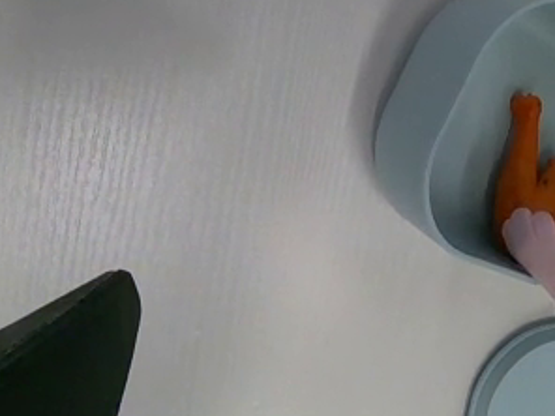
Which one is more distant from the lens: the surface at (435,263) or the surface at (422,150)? the surface at (435,263)
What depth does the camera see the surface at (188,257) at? approx. 266 mm
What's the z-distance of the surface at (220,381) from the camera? approx. 293 mm
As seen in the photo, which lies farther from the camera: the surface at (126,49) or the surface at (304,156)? the surface at (304,156)
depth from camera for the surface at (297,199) approx. 275 mm
